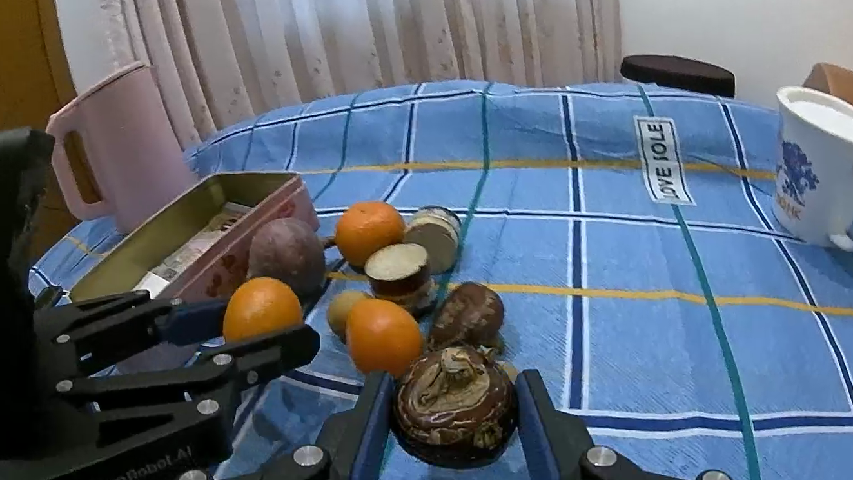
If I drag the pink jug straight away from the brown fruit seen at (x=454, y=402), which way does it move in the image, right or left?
left
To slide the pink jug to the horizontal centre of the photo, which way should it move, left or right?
right
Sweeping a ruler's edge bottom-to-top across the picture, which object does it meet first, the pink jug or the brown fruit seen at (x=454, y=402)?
the brown fruit
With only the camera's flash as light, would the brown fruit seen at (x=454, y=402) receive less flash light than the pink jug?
no
